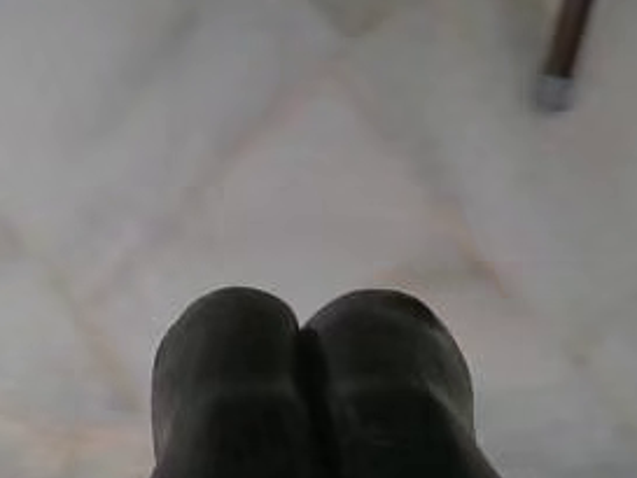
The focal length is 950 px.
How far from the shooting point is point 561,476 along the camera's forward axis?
58.4 cm

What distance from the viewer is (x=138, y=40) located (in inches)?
25.51

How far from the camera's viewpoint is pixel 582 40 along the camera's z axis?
57.8 centimetres

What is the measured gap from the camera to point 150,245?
626 mm

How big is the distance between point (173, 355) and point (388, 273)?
521 mm

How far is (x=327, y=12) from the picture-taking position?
64.4cm

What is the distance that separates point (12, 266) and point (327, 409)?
597mm

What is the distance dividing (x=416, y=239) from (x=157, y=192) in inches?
6.78

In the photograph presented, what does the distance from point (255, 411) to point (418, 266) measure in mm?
542

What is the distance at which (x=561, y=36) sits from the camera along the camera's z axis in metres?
0.577

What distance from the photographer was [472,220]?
61.1cm

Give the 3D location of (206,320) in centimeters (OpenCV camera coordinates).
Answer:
(-1.1, 0.8, 9.0)

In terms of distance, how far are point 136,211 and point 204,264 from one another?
59 millimetres

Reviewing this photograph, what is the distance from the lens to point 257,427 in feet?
0.222

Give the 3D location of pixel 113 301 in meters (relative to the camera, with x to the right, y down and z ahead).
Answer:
(-0.137, 0.042, 0.624)

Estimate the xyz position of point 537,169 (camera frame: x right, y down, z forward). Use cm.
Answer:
(13.5, -4.3, 61.4)

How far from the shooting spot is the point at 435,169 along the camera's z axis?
61.7cm
